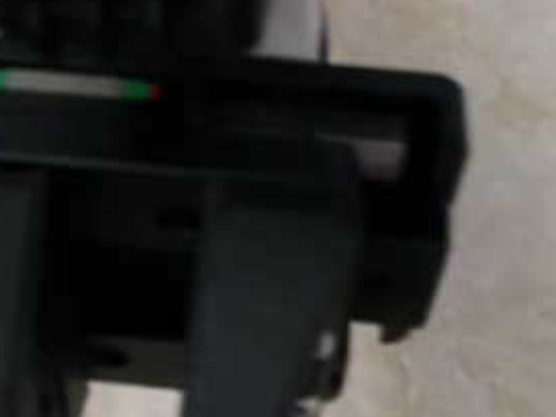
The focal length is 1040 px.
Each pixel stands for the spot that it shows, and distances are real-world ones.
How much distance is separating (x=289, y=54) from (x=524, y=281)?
304 mm

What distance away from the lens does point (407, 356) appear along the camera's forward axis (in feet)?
1.393

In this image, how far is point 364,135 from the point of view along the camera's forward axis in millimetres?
162

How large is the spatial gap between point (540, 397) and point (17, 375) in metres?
0.323

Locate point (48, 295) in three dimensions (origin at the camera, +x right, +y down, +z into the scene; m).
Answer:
(-0.033, 0.013, 0.147)

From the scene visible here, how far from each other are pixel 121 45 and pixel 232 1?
0.053ft

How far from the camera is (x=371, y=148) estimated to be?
0.162 m

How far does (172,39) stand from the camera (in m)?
0.118

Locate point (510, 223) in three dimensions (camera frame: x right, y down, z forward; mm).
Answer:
(103, 7, 460)

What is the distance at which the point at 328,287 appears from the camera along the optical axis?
0.142m

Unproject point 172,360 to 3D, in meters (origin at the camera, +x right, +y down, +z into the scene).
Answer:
(-0.019, 0.027, 0.186)

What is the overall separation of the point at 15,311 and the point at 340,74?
0.063 metres

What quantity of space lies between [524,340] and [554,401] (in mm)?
29

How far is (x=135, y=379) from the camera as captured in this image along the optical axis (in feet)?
0.635

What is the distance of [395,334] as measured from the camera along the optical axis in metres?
0.201

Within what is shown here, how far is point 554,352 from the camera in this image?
43.1 cm

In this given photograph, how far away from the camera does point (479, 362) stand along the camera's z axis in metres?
0.426
